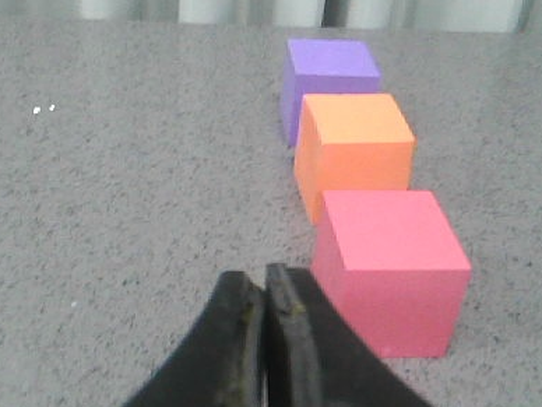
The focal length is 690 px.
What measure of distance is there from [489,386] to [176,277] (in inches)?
6.72

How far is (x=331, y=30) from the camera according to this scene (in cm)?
67.6

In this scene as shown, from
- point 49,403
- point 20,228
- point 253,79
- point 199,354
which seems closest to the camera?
point 199,354

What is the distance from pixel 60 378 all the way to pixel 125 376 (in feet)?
0.096

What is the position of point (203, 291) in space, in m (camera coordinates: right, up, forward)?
(-0.037, -0.048, 0.379)

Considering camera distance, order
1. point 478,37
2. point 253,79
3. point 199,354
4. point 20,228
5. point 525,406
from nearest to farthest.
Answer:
1. point 199,354
2. point 525,406
3. point 20,228
4. point 253,79
5. point 478,37

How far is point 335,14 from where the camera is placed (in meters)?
0.690

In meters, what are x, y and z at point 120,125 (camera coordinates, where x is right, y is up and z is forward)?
(-0.111, 0.058, 0.506)

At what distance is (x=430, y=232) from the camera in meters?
0.341

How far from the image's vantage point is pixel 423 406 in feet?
0.242

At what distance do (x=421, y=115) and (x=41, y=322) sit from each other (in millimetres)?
342

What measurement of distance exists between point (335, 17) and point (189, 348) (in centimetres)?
64.3

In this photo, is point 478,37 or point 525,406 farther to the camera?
point 478,37

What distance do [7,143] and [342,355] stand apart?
0.436m

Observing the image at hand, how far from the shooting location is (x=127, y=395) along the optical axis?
32.3 centimetres

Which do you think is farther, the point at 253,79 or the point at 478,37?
the point at 478,37

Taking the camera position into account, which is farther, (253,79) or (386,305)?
(253,79)

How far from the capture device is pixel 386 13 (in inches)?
27.03

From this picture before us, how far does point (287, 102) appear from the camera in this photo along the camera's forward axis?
51.0cm

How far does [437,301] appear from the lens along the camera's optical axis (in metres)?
0.333

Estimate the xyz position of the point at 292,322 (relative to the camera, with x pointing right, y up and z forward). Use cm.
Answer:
(0.3, -1.6, 9.4)

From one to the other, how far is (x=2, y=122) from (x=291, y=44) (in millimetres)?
217

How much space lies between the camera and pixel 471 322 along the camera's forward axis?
0.381 m
